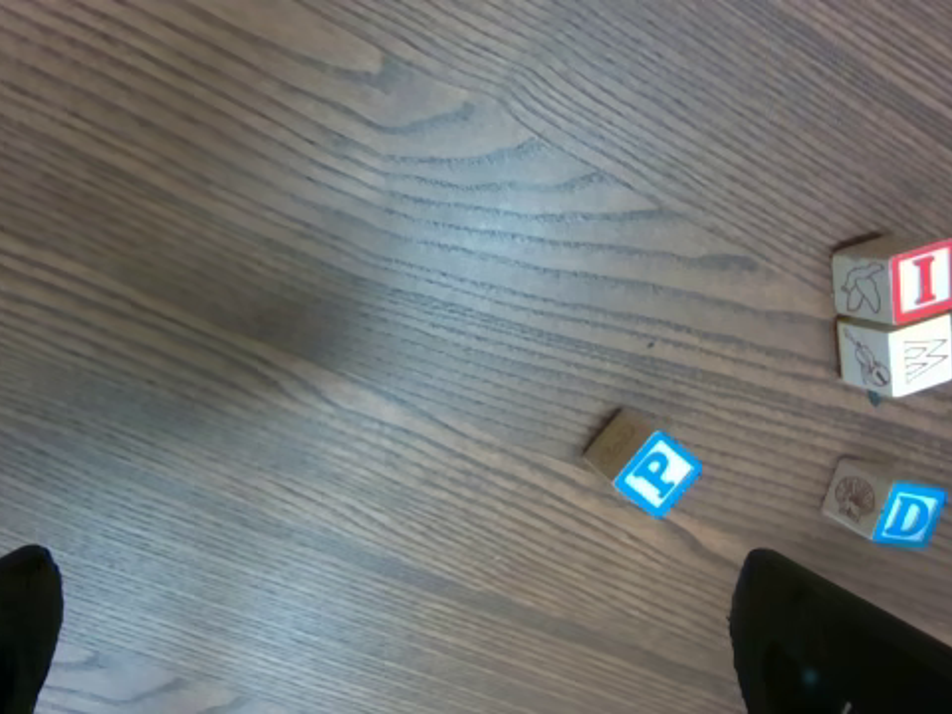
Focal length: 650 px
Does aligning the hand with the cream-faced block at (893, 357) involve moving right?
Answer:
Yes.
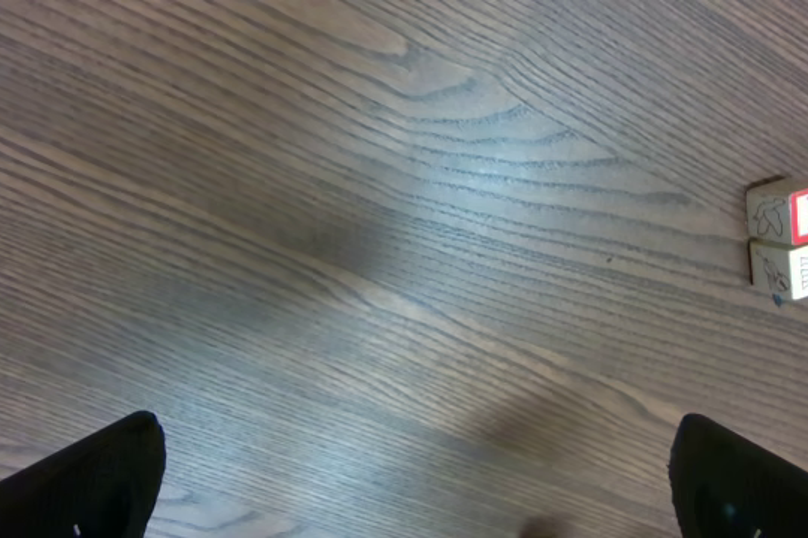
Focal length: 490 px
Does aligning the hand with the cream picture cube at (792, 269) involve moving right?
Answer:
Yes.
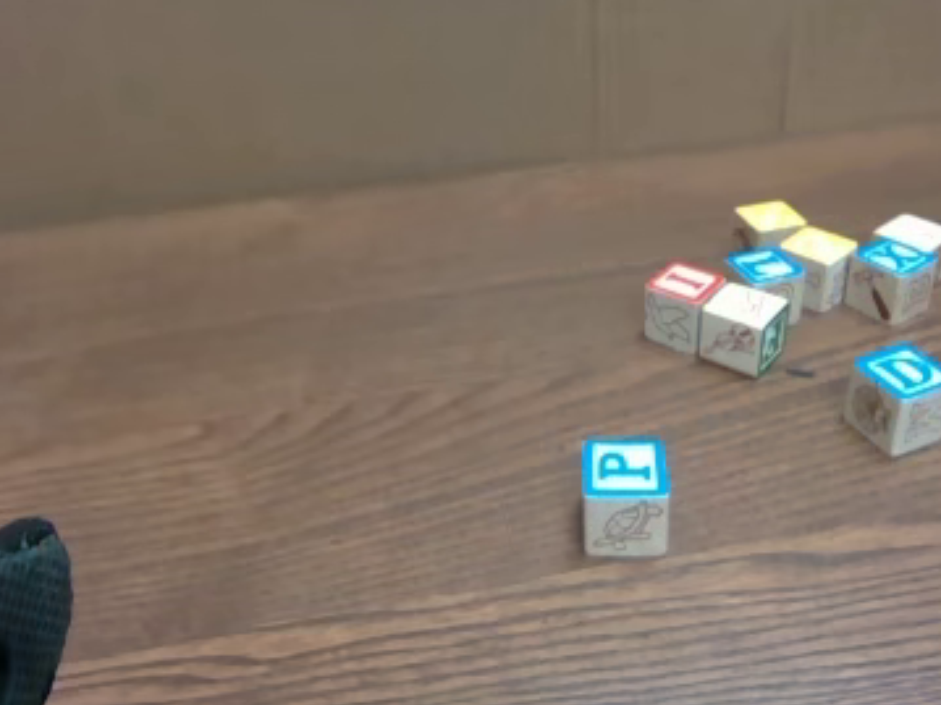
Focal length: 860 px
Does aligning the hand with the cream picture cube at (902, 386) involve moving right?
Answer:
Yes.
